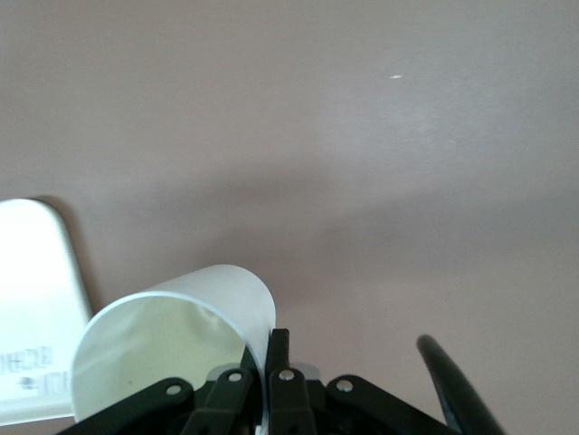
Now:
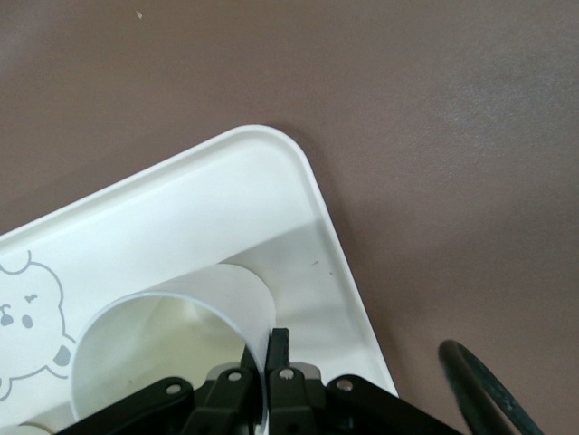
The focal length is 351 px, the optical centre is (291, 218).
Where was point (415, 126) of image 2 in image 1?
[124, 210]
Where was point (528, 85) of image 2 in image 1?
[181, 200]
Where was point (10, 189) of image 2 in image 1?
out of view
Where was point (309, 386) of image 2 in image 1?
on the gripper
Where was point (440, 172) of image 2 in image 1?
[135, 238]
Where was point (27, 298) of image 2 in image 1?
out of view
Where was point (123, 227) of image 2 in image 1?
out of view
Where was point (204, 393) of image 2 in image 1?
on the gripper
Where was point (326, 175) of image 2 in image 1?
[75, 227]
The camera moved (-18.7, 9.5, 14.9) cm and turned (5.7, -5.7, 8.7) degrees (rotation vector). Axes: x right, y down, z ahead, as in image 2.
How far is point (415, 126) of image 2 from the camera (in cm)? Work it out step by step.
In image 1: (124, 210)
Lens distortion: small
Corrected for the turn = (124, 210) rotated by (-5.7, 5.7, -8.7) degrees = (167, 266)
Disparity in x = 167 − 415 = -248 px
Pixels from centre = 167 − 291 = -124 px
Depth = (focal length × move right − pixels from centre × move ahead) / disparity = (351 × (-18.7) − (-124) × 14.9) / (-248) = (-6563.7 − (-1847.6)) / (-248) = -4716.1 / (-248) = 19.0 cm
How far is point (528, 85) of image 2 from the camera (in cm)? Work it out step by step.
In image 1: (181, 200)
Lens distortion: small
Corrected for the turn = (181, 200) rotated by (-5.7, 5.7, -8.7) degrees = (219, 249)
Disparity in x = 219 − 528 = -309 px
Pixels from centre = 219 − 291 = -72 px
Depth = (focal length × move right − pixels from centre × move ahead) / disparity = (351 × (-18.7) − (-72) × 14.9) / (-309) = (-6563.7 − (-1072.8)) / (-309) = -5490.9 / (-309) = 17.8 cm
